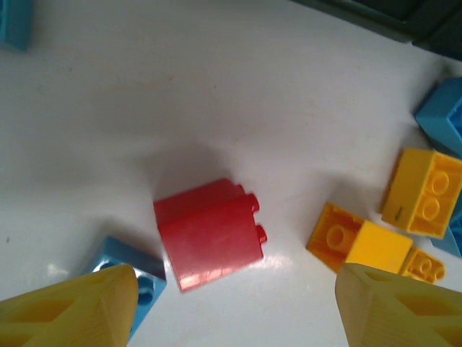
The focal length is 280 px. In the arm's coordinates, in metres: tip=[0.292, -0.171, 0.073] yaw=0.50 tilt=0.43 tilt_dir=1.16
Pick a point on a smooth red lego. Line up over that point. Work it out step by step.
Smooth red lego: pixel (212, 238)
Where the gripper would land: (215, 248)
Error right in the picture: about -0.001 m
Error up in the picture: about 0.005 m
Picture right, in the arm's axes = (cos(yaw), sin(yaw)) = (cos(0.50), sin(0.50)) = (0.878, 0.479)
Picture up, in the arm's axes = (-sin(yaw), cos(yaw)) = (-0.479, 0.878)
Move = error right * picture right + error up * picture up = -0.001 * (0.878, 0.479) + 0.005 * (-0.479, 0.878) = (-0.003, 0.004) m
Target = tip + move = (0.292, -0.171) + (-0.003, 0.004) = (0.289, -0.167) m
Distance to move = sqrt((-0.003)^2 + 0.004^2) = 0.005 m
Lined up to begin with (within 0.02 m)? 0.005 < 0.02, so yes
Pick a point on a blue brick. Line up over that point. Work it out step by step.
Blue brick: pixel (114, 252)
Where the gripper would land: (215, 248)
Error right in the picture: about -0.040 m
Error up in the picture: about -0.004 m
Picture right, in the arm's axes = (cos(yaw), sin(yaw)) = (cos(0.50), sin(0.50)) = (0.878, 0.479)
Picture up, in the arm's axes = (-sin(yaw), cos(yaw)) = (-0.479, 0.878)
Move = error right * picture right + error up * picture up = -0.040 * (0.878, 0.479) + (-0.004) * (-0.479, 0.878) = (-0.033, -0.023) m
Target = tip + move = (0.292, -0.171) + (-0.033, -0.023) = (0.259, -0.194) m
Distance to move = sqrt((-0.033)^2 + (-0.023)^2) = 0.040 m
Lined up to begin with (within 0.02 m)? 0.040 >= 0.02, so no
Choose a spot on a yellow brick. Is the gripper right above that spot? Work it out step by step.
Yellow brick: pixel (426, 184)
Where the gripper would land: (215, 248)
Error right in the picture: about 0.132 m
Error up in the picture: about 0.012 m
Picture right, in the arm's axes = (cos(yaw), sin(yaw)) = (cos(0.50), sin(0.50)) = (0.878, 0.479)
Picture up, in the arm's axes = (-sin(yaw), cos(yaw)) = (-0.479, 0.878)
Move = error right * picture right + error up * picture up = 0.132 * (0.878, 0.479) + 0.012 * (-0.479, 0.878) = (0.110, 0.074) m
Target = tip + move = (0.292, -0.171) + (0.110, 0.074) = (0.402, -0.097) m
Distance to move = sqrt(0.110^2 + 0.074^2) = 0.133 m
Lined up (within 0.02 m)? 0.133 >= 0.02, so no
